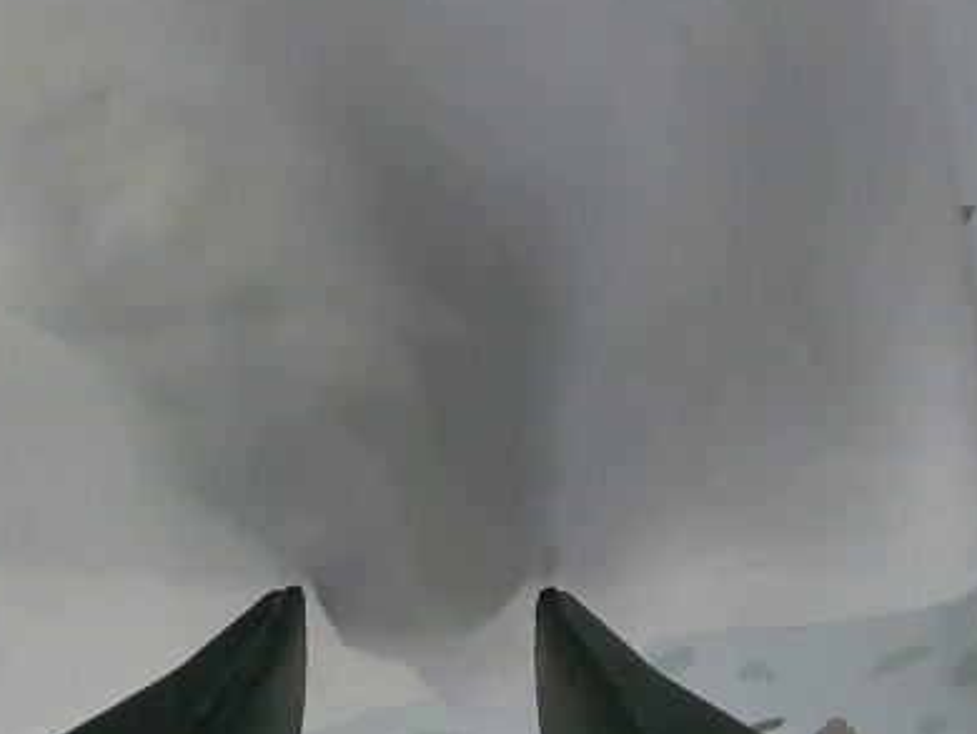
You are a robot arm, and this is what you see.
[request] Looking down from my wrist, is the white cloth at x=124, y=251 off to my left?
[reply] yes
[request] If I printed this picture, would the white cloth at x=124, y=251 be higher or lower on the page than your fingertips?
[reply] higher
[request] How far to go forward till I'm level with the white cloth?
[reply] 0.8 centimetres
